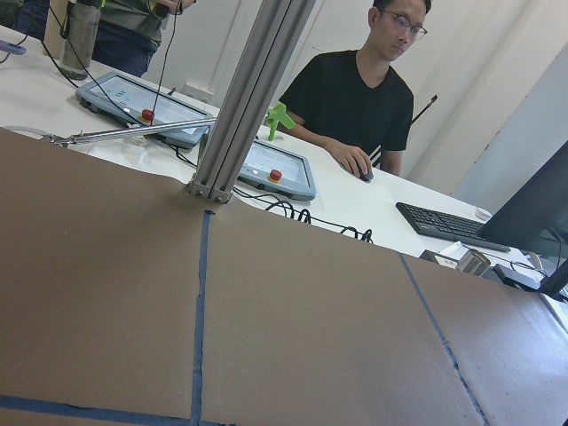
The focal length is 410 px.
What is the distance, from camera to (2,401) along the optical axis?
325mm

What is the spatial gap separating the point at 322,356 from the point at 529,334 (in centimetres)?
51.3

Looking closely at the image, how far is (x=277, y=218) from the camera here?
72.9 centimetres

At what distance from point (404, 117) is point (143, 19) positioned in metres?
1.000

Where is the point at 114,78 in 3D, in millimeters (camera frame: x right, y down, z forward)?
(-443, -358, 1079)

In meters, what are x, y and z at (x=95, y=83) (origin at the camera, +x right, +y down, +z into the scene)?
(-0.459, -0.320, 1.002)

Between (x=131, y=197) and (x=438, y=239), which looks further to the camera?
(x=438, y=239)

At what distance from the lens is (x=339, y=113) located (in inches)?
59.91

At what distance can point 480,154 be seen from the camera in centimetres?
219.8

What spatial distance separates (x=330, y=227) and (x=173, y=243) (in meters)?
0.515

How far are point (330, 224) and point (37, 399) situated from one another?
0.757 m

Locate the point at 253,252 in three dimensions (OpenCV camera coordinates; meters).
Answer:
(-0.047, 0.056, 0.621)

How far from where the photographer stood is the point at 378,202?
127.0 centimetres

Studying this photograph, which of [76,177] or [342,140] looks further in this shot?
[342,140]

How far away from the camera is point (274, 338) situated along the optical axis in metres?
0.502

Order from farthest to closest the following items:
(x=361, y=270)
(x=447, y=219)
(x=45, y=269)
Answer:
1. (x=447, y=219)
2. (x=361, y=270)
3. (x=45, y=269)

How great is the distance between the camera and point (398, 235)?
3.747ft

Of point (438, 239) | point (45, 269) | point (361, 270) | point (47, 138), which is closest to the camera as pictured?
point (45, 269)

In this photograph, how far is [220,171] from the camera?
0.646 meters

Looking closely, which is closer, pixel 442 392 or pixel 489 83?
pixel 442 392

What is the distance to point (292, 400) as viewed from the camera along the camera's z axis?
442 mm

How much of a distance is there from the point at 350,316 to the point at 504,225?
60.3 cm

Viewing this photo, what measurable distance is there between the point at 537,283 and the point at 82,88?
1.334m
